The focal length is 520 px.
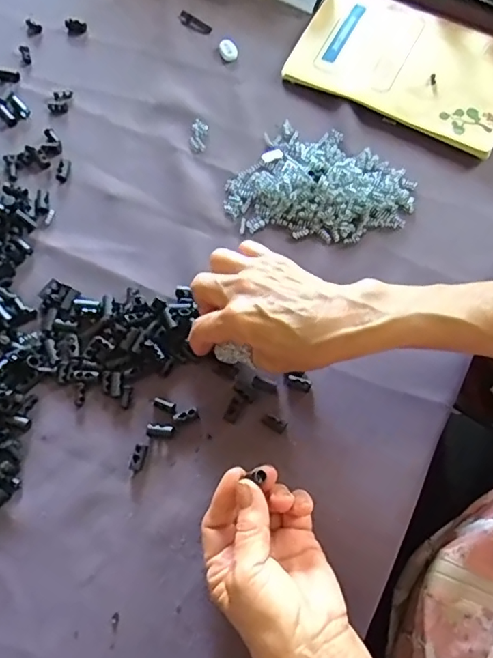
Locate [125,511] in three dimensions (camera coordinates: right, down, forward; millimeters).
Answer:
(-81, 126, 373)

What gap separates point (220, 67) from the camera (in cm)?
51.4

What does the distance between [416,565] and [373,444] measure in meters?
0.131

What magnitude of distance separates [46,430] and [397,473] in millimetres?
255

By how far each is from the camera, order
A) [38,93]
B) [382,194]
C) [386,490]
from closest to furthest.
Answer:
[386,490] → [382,194] → [38,93]

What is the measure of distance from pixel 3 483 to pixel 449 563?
31.5 centimetres

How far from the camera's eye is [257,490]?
1.042ft

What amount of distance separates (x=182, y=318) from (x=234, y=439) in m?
0.099

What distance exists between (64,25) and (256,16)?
0.186m

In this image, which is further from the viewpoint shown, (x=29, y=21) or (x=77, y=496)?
(x=29, y=21)

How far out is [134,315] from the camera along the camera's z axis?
1.351 ft

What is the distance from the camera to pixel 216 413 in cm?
39.0

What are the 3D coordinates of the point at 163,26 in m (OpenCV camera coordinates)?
(-0.078, -0.298, 0.537)

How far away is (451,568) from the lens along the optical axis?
13.76 inches

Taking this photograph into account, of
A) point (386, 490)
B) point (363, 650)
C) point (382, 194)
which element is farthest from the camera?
point (382, 194)

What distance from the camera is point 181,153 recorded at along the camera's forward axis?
1.570ft

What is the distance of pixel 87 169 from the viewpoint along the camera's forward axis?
1.567ft

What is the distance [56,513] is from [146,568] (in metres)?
0.074

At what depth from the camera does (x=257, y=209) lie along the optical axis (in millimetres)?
447

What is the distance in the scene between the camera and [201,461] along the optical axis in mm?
380

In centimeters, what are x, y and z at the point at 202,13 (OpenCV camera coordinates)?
(-4.0, -31.4, 53.7)

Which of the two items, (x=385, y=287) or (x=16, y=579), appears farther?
(x=16, y=579)

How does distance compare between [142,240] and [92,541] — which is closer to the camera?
[92,541]
